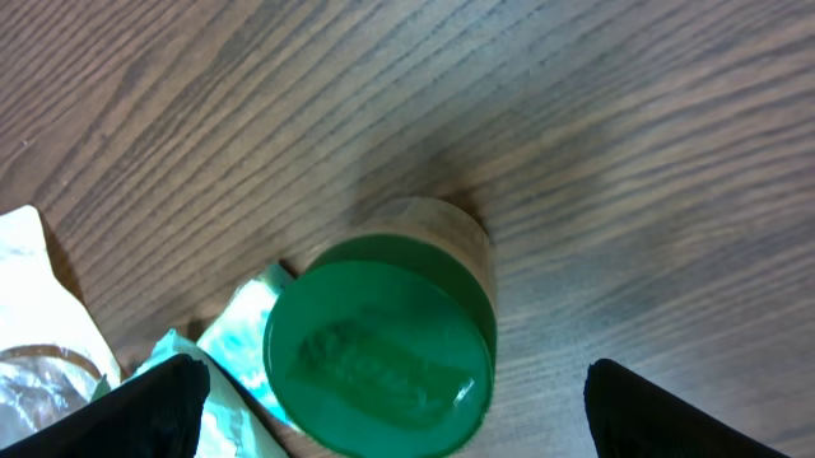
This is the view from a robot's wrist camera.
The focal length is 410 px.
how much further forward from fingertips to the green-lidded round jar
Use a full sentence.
The forward distance from the fingertips along the gripper's axis to the green-lidded round jar is 16 mm.
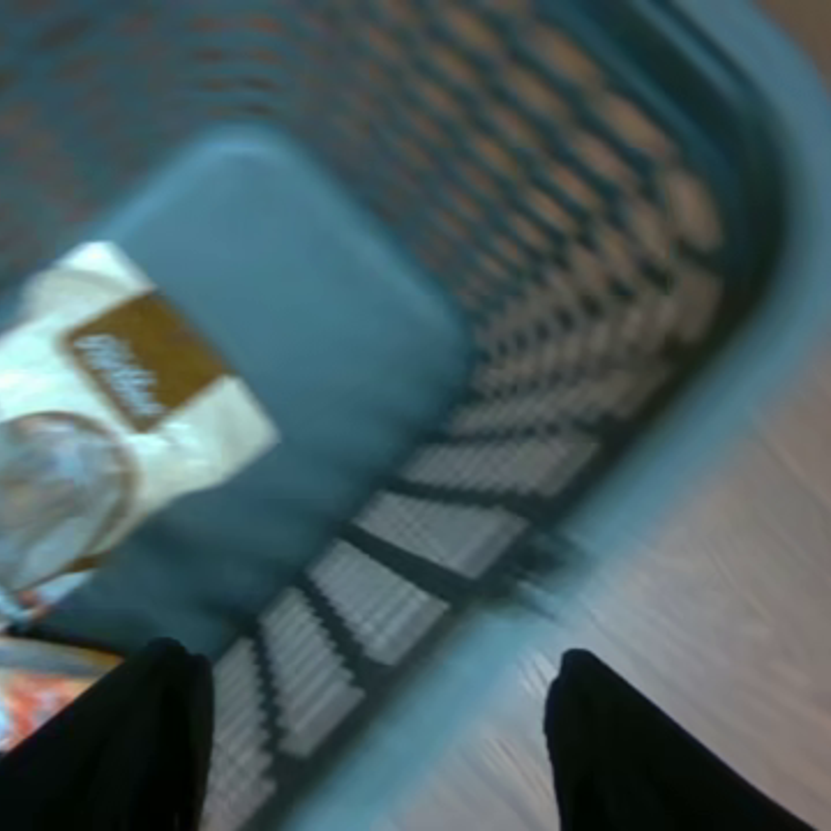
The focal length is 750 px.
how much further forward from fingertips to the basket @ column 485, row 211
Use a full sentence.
The forward distance from the fingertips along the gripper's axis to the basket is 295 mm.
